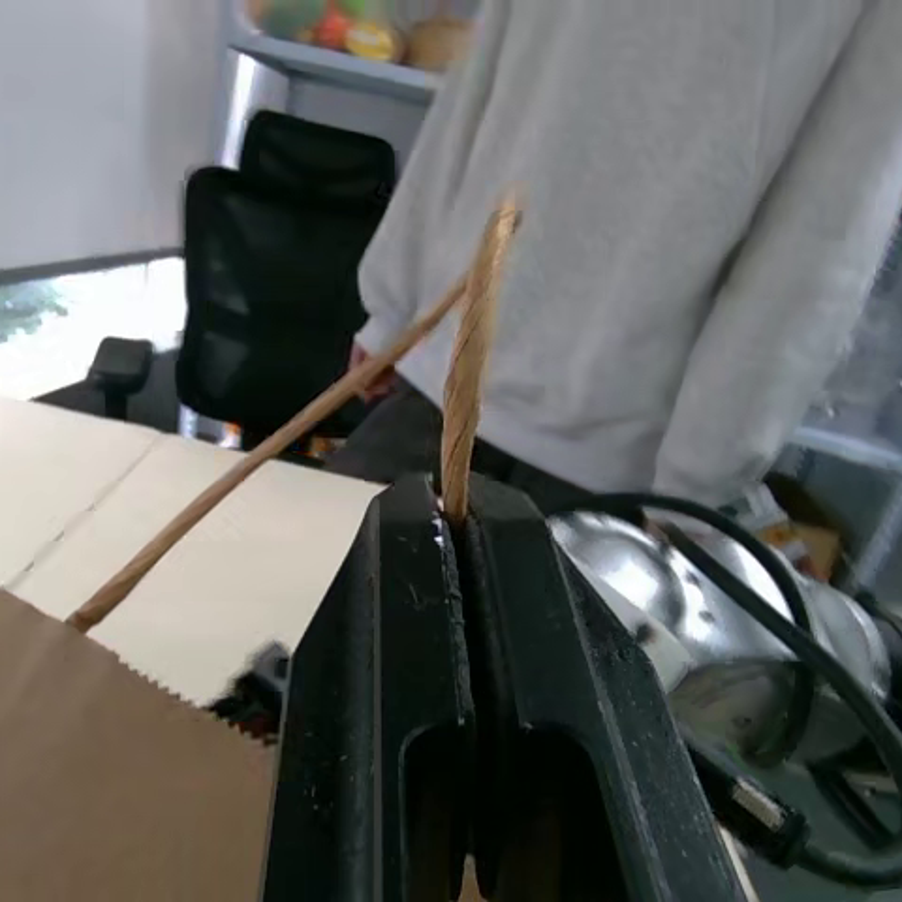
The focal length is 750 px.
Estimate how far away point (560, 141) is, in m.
0.61
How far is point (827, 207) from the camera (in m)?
0.51
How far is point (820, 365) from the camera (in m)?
0.54
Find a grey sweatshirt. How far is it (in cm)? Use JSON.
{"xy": [668, 207], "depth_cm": 56.9}
